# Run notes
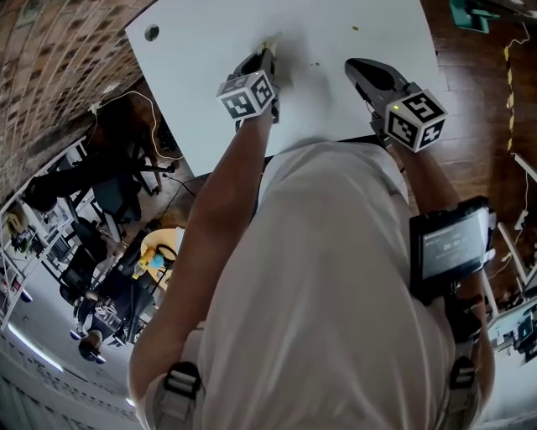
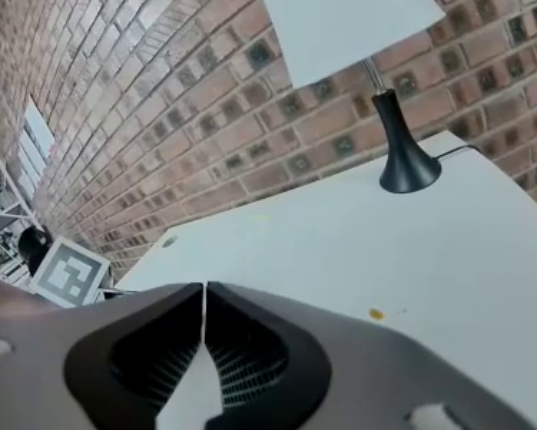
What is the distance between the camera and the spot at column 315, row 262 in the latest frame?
11.7 inches
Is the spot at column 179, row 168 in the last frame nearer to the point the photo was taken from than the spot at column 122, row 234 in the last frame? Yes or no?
Yes
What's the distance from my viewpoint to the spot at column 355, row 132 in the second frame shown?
16.4 inches
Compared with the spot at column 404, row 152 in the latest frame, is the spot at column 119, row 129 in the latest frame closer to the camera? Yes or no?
No
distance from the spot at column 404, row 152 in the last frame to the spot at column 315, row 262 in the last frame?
7.9 inches
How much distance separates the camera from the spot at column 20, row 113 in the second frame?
23.7 inches
